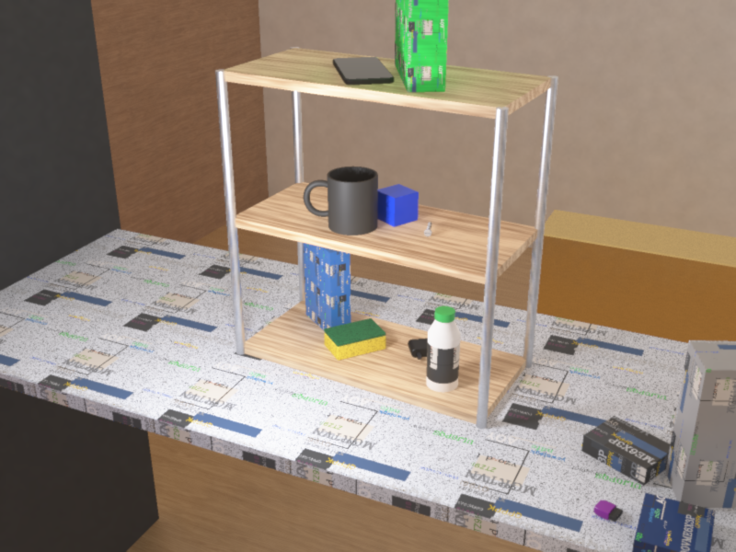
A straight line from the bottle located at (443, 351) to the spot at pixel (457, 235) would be 0.17m long.
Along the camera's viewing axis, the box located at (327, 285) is 1.46m out.
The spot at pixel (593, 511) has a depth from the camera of 1.11m.
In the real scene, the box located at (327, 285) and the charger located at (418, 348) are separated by 0.18m, point to point.
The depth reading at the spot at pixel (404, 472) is 1.19m.
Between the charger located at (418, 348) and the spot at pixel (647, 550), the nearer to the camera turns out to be the spot at pixel (647, 550).
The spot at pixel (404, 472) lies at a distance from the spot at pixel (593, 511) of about 0.25m.
